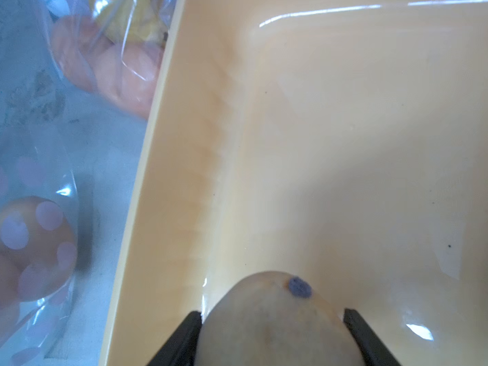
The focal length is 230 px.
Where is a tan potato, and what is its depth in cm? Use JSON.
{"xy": [277, 349], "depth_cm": 6.6}
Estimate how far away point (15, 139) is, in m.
0.34
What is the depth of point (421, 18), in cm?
17.3
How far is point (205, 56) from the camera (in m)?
0.18
